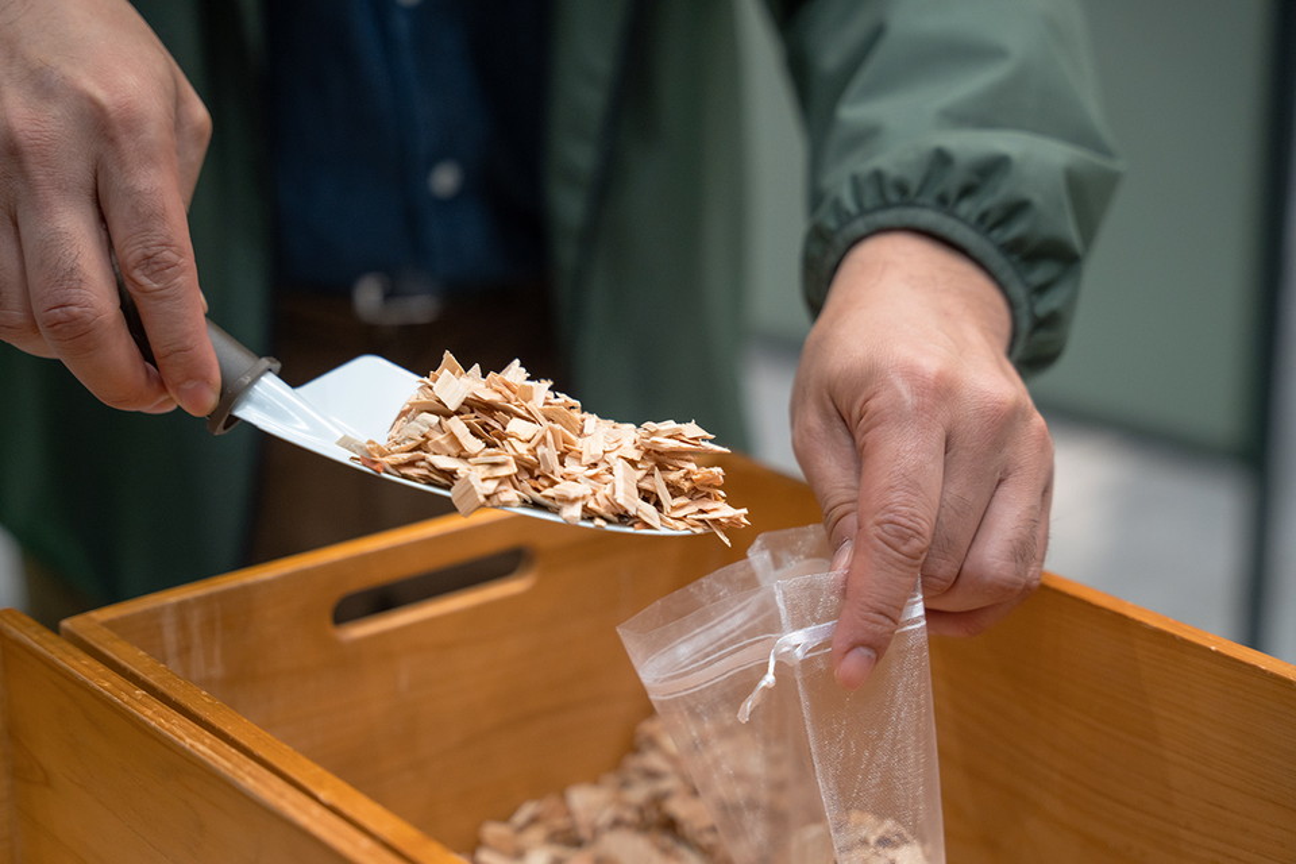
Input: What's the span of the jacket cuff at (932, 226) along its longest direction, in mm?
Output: 88
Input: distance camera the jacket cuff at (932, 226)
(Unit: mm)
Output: 743
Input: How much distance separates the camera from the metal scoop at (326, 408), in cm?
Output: 68.8
